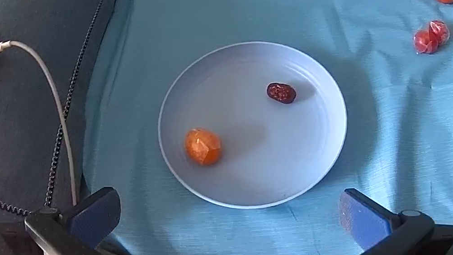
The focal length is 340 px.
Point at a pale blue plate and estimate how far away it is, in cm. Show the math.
Pixel: (277, 149)
Endpoints: (158, 125), (346, 125)
Size in the image = 346 - 158 = 188 px
Real size: about 19.7 cm
Depth = focal length * real size / size in the image = 340 * 19.7 / 188 = 35.6 cm
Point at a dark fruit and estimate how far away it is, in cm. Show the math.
Pixel: (280, 92)
Endpoints: (267, 86), (294, 97)
Size in the image = sqrt((294 - 267)^2 + (97 - 86)^2) = 29 px
Real size: about 3.2 cm
Depth = focal length * real size / size in the image = 340 * 3.2 / 29 = 37.5 cm
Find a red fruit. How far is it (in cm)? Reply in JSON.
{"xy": [426, 43], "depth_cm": 36.8}
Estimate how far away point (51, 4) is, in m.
0.365
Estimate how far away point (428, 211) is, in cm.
28.7
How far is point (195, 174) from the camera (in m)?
0.331
